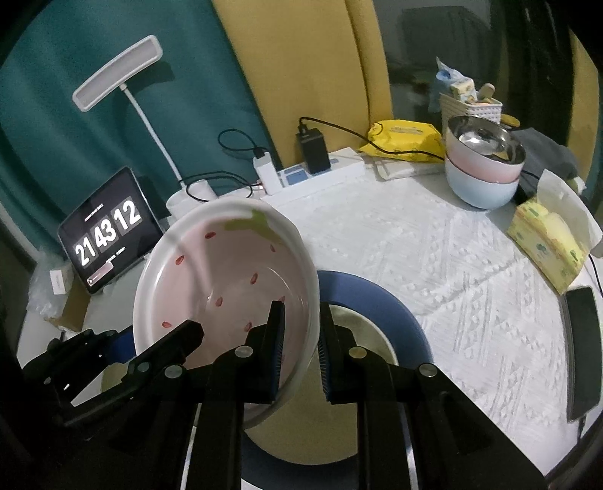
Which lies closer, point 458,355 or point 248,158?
point 458,355

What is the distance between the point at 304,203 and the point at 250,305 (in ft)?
0.805

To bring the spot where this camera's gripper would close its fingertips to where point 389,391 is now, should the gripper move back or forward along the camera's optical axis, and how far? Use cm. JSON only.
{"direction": "back", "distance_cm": 7.2}

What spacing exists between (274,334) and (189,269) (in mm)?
83

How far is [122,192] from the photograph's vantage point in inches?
13.66

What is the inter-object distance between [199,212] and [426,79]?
515mm

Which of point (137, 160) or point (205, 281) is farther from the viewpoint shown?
point (137, 160)

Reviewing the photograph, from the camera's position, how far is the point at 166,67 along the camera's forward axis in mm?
239

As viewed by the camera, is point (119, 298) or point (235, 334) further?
point (119, 298)

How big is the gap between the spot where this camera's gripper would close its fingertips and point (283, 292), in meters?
0.019

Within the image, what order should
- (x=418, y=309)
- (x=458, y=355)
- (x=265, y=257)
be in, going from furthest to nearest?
(x=418, y=309) > (x=458, y=355) > (x=265, y=257)

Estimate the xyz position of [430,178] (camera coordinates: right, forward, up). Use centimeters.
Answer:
(21.2, 32.3, 10.8)

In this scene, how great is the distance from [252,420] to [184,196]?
1.248ft

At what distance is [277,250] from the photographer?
5.13 inches

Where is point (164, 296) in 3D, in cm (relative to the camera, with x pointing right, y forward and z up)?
(-8.8, 13.0, -3.3)

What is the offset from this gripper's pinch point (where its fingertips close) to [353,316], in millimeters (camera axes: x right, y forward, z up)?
(37, 27, -13)

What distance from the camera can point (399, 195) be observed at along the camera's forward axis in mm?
319

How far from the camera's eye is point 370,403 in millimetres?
54

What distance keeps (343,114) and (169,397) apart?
0.417 m

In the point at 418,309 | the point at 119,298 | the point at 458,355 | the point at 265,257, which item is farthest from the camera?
the point at 119,298

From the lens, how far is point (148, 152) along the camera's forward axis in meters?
0.345

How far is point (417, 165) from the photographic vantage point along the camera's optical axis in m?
0.324

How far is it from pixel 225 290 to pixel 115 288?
1.293ft

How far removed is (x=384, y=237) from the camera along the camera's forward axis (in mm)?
280

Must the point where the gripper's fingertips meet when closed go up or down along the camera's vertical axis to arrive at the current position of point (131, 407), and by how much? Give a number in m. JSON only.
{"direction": "down", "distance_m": 0.016}

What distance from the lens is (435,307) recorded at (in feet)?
0.665

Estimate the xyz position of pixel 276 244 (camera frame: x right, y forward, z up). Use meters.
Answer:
(-0.012, 0.126, 0.001)
